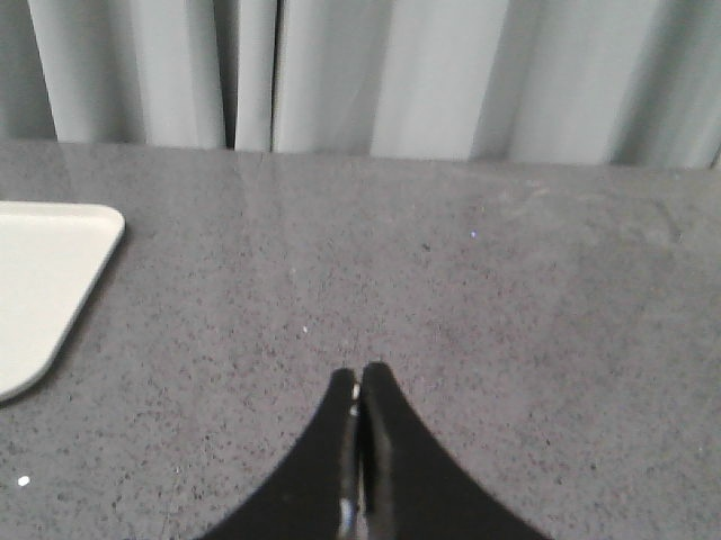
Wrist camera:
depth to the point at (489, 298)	450 millimeters.
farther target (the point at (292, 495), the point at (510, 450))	The point at (510, 450).
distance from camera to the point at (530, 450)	334 millimeters.
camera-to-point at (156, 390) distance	351 millimeters.
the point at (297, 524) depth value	63 millimeters.
